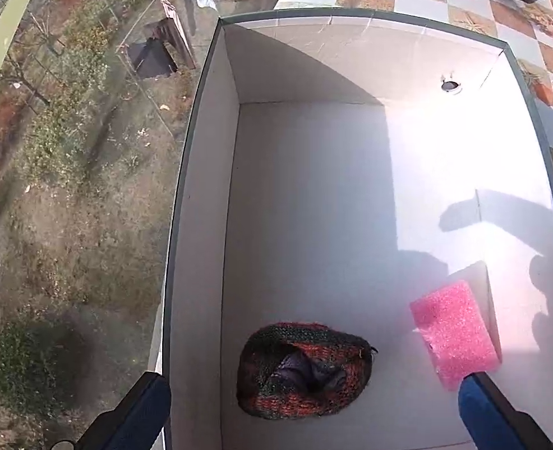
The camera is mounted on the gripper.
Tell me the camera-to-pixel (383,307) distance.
8.9 inches

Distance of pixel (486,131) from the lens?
9.0 inches

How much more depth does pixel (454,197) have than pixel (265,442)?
1.8 inches

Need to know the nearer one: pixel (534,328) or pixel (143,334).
pixel (534,328)

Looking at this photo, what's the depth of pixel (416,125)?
10.6 inches

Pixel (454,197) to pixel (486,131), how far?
2.4 inches

